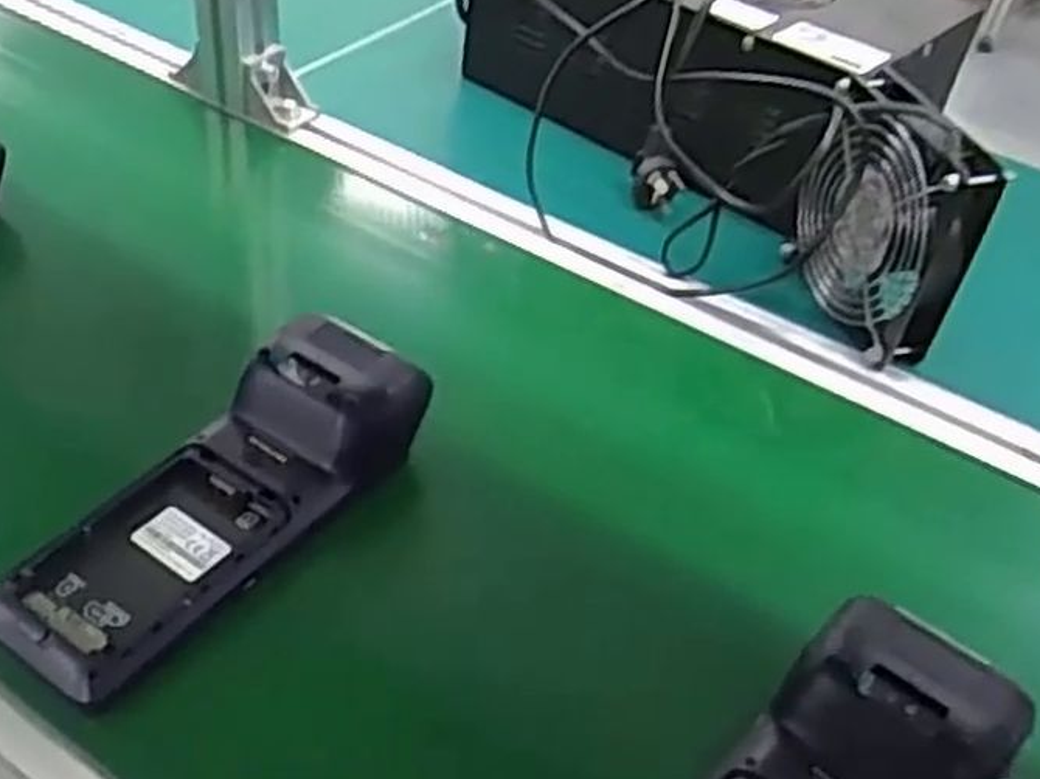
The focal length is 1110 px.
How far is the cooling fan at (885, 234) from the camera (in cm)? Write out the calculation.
Opposite edges: (948, 117), (835, 324)
Real size ≈ 13.0 cm
Size in pixels = sqrt((948 - 835)^2 + (324 - 117)^2) = 236 px
Distance = focal length * real size / size in pixels = 1110 * 13.0 / 236 = 61.1 cm
